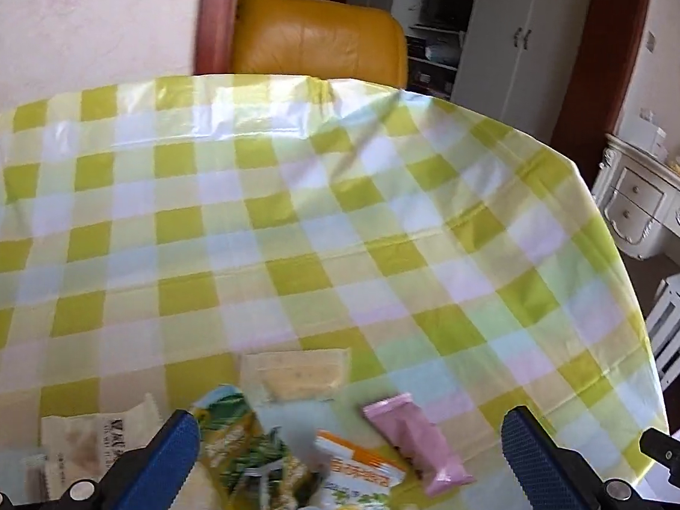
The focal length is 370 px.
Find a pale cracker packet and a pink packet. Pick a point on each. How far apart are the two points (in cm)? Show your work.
Pale cracker packet: at (299, 376), depth ≈ 26.1 cm
Pink packet: at (419, 445), depth ≈ 22.8 cm
Offset in the image plane ≈ 9.1 cm
Depth offset = 26.1 − 22.8 = 3.3 cm
Straight-line distance = √(offset in the image plane² + depth offset²) = √(9.1² + 3.3²) = 9.7 cm
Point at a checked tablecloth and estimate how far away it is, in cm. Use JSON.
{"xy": [290, 246], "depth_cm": 40.1}
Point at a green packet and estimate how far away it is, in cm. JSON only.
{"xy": [245, 451], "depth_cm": 17.6}
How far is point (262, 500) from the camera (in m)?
0.166
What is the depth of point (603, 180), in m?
1.169
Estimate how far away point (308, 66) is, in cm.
113.1
